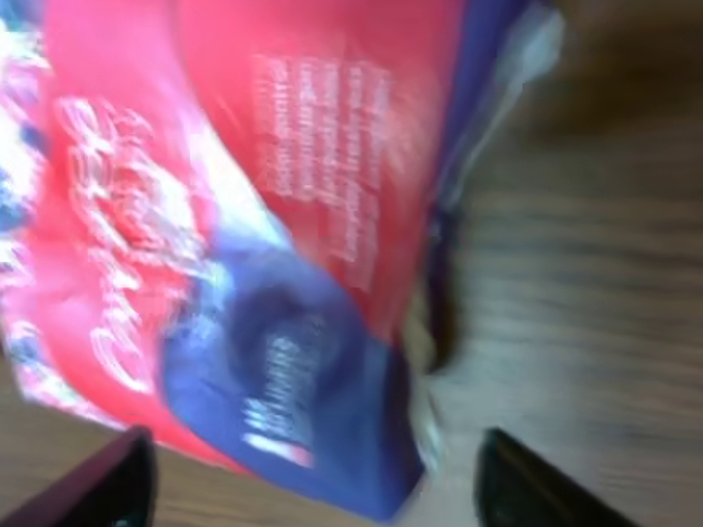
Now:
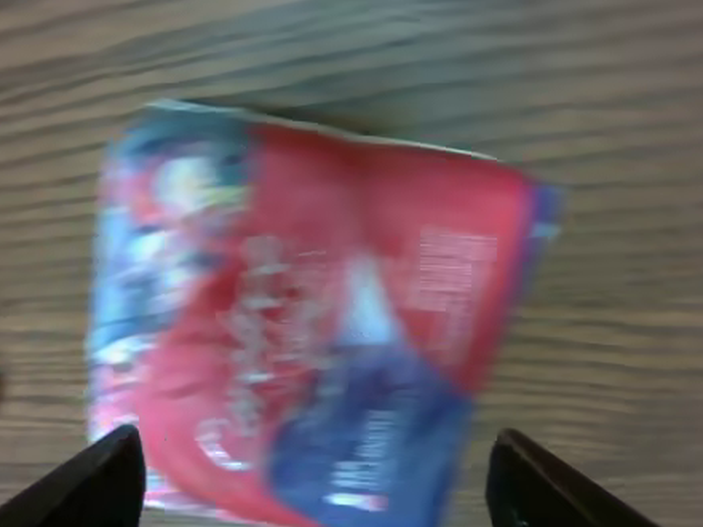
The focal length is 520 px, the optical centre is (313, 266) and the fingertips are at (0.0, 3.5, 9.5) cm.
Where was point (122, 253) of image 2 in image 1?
out of view
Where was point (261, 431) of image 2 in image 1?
[143, 346]
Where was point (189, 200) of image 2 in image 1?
out of view
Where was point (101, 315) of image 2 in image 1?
out of view
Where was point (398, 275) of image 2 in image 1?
[250, 140]
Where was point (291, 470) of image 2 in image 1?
[191, 396]
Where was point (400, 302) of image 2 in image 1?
[258, 183]
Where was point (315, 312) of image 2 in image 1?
[160, 200]
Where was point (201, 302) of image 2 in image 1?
[39, 190]
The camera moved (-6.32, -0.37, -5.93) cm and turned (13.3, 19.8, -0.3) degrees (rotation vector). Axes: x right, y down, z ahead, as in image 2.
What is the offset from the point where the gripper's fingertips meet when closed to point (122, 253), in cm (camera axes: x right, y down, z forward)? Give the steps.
In image 1: out of view, so can't triangulate
Depth ≈ 14.4 cm
Right of the camera = (x - centre x) * depth / focal length = (122 - 313) * 14.4 / 520 = -5.3 cm
Down from the camera = (y - centre y) * depth / focal length = (253 - 266) * 14.4 / 520 = -0.4 cm
Offset = (right, down, depth) - fingertips = (-5.3, -0.4, 14.4) - (0.0, 3.5, 9.5) = (-5.3, -3.9, 4.9) cm
Between the fingers? no
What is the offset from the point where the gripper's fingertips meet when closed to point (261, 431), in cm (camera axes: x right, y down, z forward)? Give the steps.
In image 1: (143, 346)
Lens distortion: small
With the camera's turn undone = (143, 346) rotated by (-13.3, -19.8, 0.3) degrees = (-118, 509)
Shift in x = -118 - 261 = -379 px
Pixels from centre = -118 - 313 = -431 px
Depth = (focal length * move right - pixels from centre * move ahead) / shift = (520 * (-6.32) - (-431) * (-5.93)) / (-379) = (-3286.4 - 2555.83) / (-379) = -5842.23 / (-379) = 15.4 cm
Right of the camera = (x - centre x) * depth / focal length = (261 - 313) * 15.4 / 520 = -1.5 cm
Down from the camera = (y - centre y) * depth / focal length = (431 - 266) * 15.4 / 520 = 4.9 cm
Offset = (right, down, depth) - fingertips = (-1.5, 4.9, 15.4) - (0.0, 3.5, 9.5) = (-1.5, 1.4, 5.9) cm
Between the fingers? no
